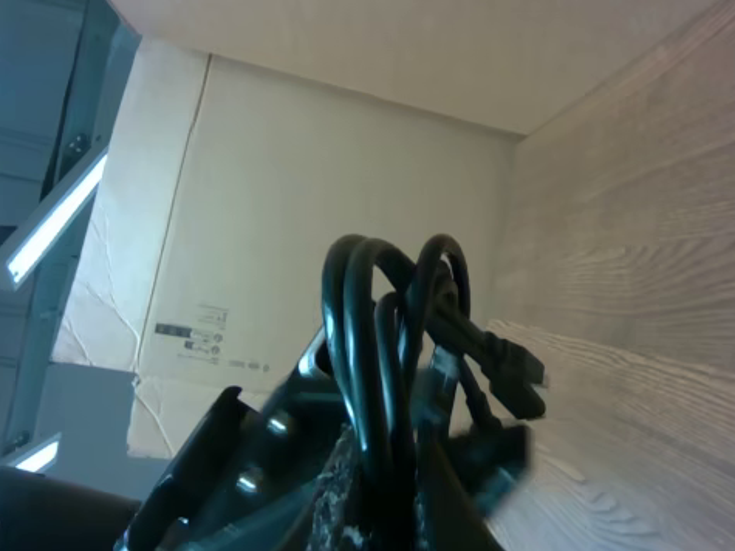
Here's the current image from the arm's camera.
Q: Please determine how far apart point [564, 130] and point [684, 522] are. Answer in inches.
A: Roughly 23 in.
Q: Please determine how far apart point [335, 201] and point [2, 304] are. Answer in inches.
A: Roughly 103 in.
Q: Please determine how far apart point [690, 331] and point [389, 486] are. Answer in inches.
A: Roughly 19 in.
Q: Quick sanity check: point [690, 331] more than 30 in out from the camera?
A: No
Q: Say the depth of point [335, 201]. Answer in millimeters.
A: 1045 mm or so.
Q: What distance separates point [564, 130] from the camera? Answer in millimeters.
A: Point [564, 130] sits about 798 mm away.
